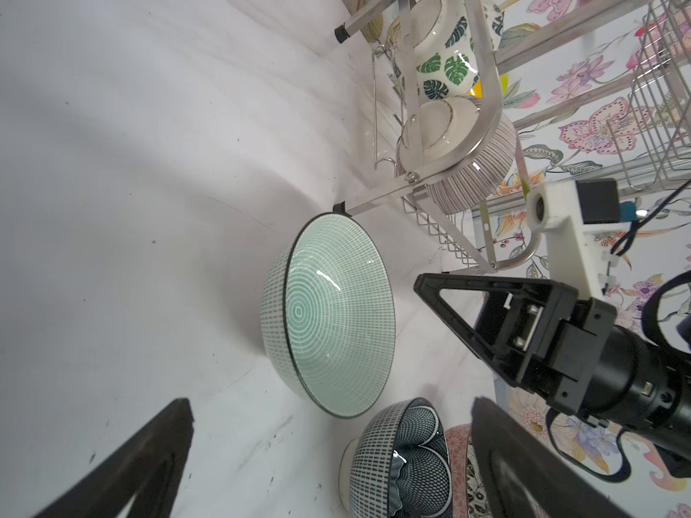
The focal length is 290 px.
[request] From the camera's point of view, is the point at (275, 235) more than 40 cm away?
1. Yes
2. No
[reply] 2.
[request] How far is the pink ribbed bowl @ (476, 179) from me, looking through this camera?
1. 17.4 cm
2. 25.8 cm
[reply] 2.
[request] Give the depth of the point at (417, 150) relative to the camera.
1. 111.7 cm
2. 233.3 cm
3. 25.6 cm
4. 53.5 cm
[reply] 3.
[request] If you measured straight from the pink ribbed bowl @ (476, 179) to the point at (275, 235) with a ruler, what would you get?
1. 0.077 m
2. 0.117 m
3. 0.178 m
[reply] 3.
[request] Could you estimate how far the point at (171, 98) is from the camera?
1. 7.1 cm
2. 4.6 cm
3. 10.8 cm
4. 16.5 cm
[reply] 4.
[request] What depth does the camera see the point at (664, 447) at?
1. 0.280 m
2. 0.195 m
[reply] 2.
